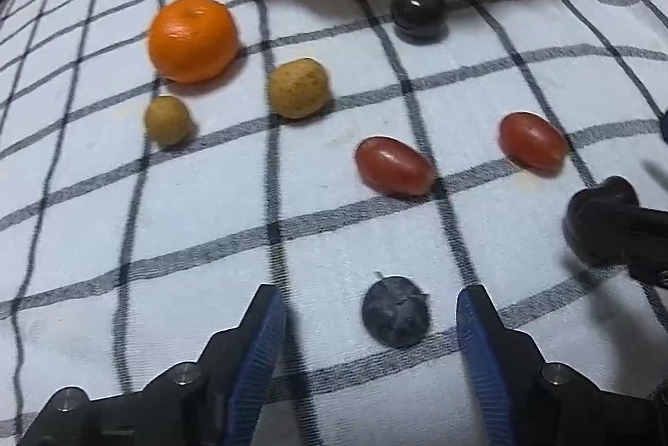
quick q: the small orange at pixel (191, 35) or the blueberry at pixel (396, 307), which is smaller in real life?
Answer:
The blueberry
Seen from the wrist camera, is moving the blueberry toward the checked cloth at pixel (74, 254) a move to the right or to the left?
Answer:
Left
Going by the photo, to move the small orange at pixel (191, 35) to where the checked cloth at pixel (74, 254) is, would you go right or left?
Answer:
Left
